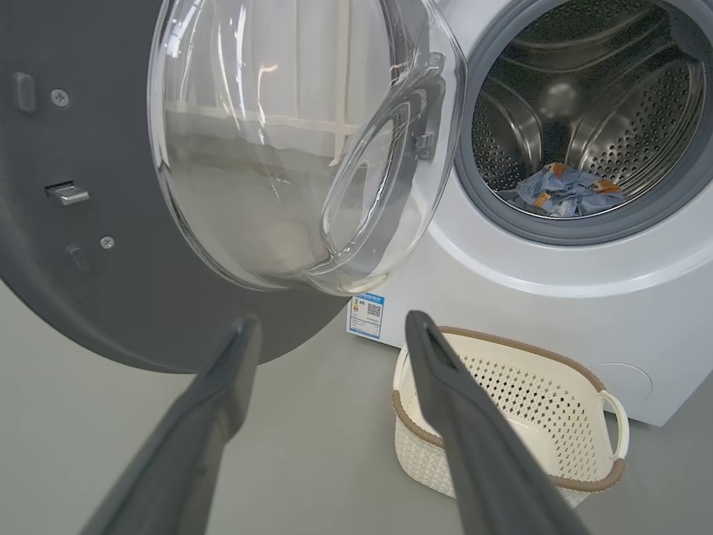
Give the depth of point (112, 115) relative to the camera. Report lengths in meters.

Roughly 0.156 meters

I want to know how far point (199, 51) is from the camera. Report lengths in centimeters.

Roughly 17.8 centimeters

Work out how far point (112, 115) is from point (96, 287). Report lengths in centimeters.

Roughly 8.2 centimeters

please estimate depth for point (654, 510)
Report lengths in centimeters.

Roughly 47.2 centimeters

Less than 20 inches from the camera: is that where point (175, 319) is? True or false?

True

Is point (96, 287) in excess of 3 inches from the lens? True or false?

True

